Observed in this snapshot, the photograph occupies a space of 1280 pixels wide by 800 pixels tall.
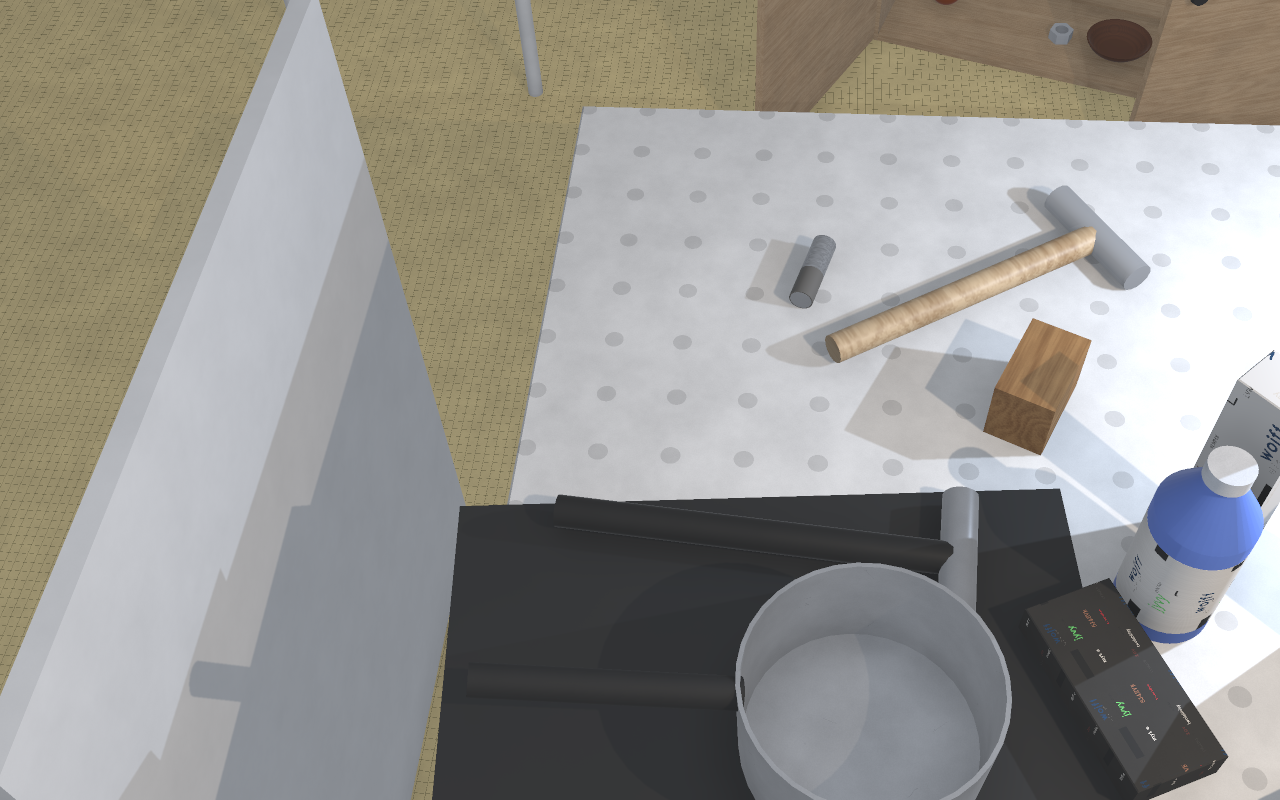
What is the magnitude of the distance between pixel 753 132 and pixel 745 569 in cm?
47.9

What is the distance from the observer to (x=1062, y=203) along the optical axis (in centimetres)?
116.5

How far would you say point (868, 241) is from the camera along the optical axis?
1182 mm

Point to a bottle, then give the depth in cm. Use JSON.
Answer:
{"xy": [1191, 545], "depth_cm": 84.2}

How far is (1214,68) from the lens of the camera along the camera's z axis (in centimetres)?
214.2

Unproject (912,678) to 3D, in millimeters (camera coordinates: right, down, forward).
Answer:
(189, 194, 924)

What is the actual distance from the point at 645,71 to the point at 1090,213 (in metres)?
1.560

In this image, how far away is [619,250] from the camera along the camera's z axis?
1.191m

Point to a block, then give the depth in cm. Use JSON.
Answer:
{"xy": [1036, 386], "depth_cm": 100.5}

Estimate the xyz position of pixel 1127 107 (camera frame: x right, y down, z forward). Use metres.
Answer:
(0.900, -0.540, 2.455)

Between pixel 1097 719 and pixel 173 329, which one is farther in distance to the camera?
pixel 173 329

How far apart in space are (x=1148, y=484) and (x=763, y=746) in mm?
367

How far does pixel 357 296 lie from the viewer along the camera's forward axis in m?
1.413

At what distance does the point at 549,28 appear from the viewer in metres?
2.683

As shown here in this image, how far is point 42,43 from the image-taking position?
2.741 metres

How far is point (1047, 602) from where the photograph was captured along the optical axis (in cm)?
92.7

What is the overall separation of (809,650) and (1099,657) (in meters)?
0.195

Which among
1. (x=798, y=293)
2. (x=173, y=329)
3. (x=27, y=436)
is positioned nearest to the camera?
(x=173, y=329)
